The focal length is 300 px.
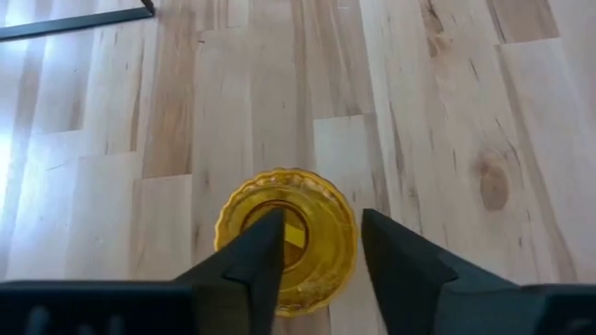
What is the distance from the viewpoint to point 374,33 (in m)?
0.225

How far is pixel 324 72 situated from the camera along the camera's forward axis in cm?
22.2

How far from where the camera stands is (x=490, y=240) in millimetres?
184

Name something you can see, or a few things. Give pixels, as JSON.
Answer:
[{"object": "small yellow vase", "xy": [290, 239]}]

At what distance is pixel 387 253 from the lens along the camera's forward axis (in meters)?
0.082

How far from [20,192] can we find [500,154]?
343mm

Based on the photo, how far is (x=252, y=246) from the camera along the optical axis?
75 mm

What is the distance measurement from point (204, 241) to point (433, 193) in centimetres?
15.4

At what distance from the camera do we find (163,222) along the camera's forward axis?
20.8cm

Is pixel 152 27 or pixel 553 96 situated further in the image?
pixel 152 27

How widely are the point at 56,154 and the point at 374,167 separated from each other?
23.9cm

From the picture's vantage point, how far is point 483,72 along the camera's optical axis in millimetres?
209

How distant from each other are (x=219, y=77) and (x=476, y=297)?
0.222 meters

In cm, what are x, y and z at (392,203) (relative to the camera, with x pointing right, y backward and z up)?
(6.0, -19.5, -2.1)

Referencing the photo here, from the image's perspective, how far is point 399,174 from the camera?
0.653 feet

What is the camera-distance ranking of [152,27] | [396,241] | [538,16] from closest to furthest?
[396,241] < [538,16] < [152,27]

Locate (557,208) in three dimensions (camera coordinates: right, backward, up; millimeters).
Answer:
(159, -184, -24)

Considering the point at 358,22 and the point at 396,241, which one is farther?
the point at 358,22
